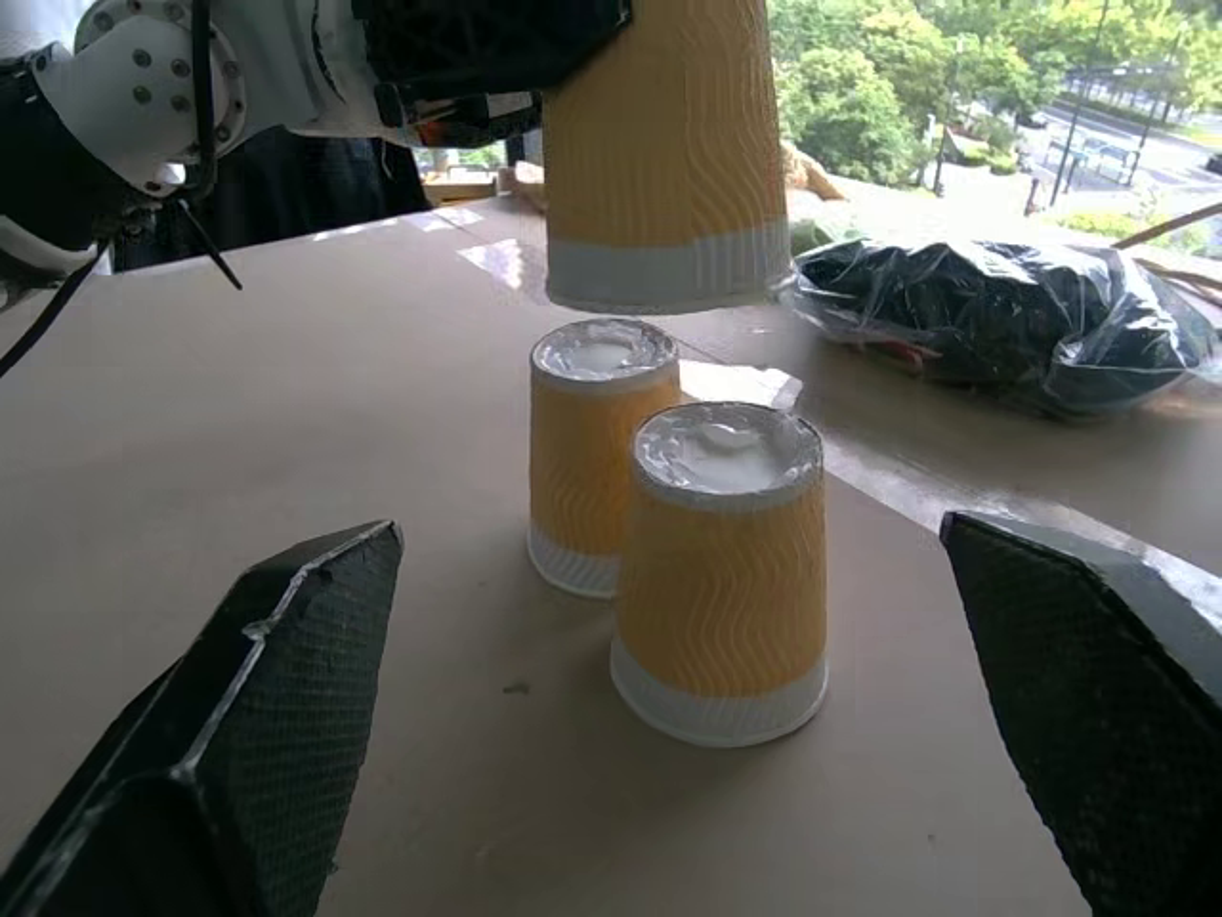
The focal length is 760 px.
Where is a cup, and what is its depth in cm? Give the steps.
Pixel: (718, 660)
Edges: (718, 404), (718, 746)
Apparent span = 746 - 404 = 342 px
True span: about 10.1 cm
Distance = focal length * true span / apparent span = 760 * 10.1 / 342 = 22.4 cm
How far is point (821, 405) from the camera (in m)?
0.392
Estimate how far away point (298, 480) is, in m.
0.362
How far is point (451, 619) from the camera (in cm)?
27.5
